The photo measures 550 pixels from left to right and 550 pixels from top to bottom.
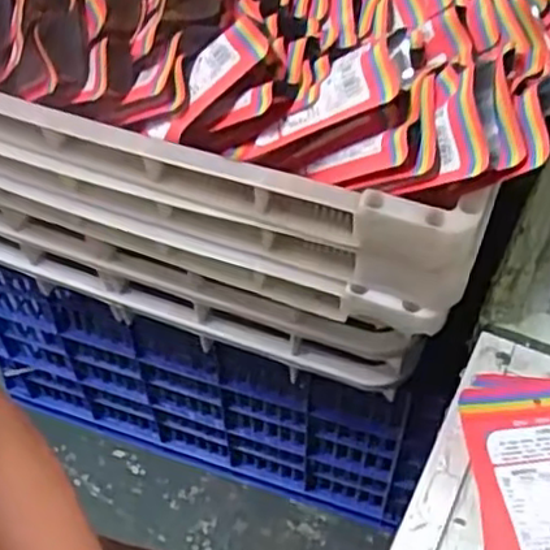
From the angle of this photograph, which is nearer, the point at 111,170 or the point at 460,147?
the point at 460,147

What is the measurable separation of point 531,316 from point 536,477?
0.133 meters

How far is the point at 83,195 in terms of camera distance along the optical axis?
65.6cm

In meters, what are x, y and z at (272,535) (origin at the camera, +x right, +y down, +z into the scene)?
(-0.005, 0.373, 1.156)

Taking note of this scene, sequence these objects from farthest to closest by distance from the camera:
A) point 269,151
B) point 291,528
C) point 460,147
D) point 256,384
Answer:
point 291,528
point 256,384
point 269,151
point 460,147

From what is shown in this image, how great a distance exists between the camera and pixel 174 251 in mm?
670

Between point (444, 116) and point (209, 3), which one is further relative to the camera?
point (209, 3)

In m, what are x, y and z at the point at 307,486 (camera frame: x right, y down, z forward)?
(0.045, 0.299, 1.139)

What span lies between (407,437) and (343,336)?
0.268 meters

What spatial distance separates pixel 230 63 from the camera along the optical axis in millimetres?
559

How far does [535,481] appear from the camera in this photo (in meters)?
0.520

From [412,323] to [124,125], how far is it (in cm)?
26.2

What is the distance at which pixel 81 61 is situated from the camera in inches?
23.48

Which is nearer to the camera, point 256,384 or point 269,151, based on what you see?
point 269,151

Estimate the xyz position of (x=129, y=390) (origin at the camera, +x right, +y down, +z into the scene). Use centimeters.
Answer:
(-20.1, 15.9, 109.4)

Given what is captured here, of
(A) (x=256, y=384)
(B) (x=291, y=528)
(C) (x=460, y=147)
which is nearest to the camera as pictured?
(C) (x=460, y=147)

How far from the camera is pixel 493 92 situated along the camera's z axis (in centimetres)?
52.5

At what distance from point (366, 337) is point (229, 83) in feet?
0.898

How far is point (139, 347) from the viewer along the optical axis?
0.978m

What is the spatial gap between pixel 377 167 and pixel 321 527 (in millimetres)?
752

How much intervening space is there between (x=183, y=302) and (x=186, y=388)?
10.00 inches

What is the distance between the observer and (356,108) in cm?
53.2

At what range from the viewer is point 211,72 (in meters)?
0.564
